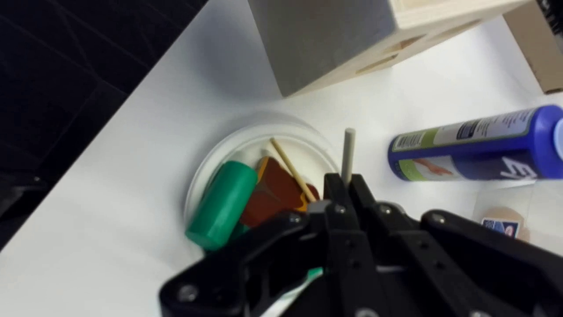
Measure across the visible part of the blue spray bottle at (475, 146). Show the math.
Real size ~ 4.9 cm
Endpoints: (475, 119), (475, 180)
Size in the image = 180 - 119 = 61 px
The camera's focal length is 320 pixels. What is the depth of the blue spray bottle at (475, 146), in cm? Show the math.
Depth = focal length * real size / size in the image = 320 * 4.9 / 61 = 25.7 cm
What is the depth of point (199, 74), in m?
0.265
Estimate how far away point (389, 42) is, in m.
0.187
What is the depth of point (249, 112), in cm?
28.1
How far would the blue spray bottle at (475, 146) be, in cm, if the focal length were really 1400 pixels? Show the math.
Depth = focal length * real size / size in the image = 1400 * 4.9 / 61 = 112.5 cm
